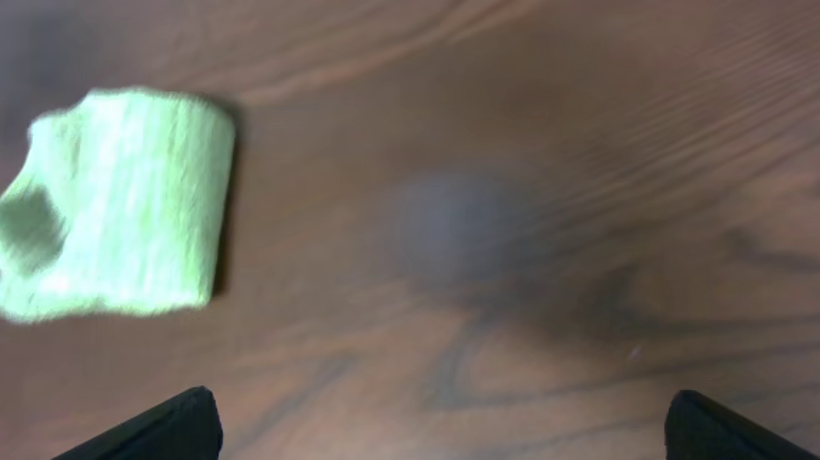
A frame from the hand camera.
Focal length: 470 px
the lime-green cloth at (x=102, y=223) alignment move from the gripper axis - Left 7.7 in; down 0.9 in.
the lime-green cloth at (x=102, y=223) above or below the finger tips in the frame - Above.
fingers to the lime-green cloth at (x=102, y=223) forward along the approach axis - 7.1 in.
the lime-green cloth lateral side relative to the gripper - Left.
